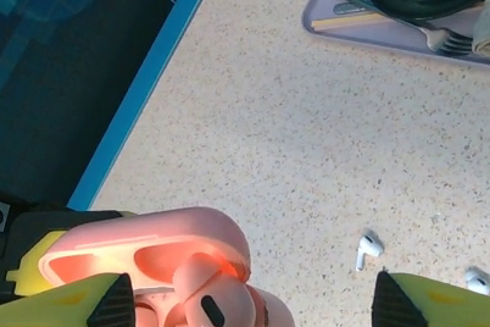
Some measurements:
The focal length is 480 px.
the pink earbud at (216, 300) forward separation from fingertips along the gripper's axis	6 millimetres
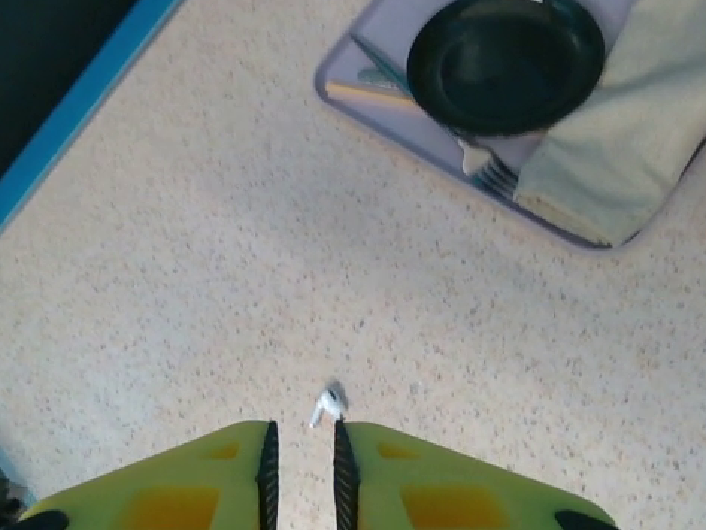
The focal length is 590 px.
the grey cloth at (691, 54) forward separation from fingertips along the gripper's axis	343 millimetres
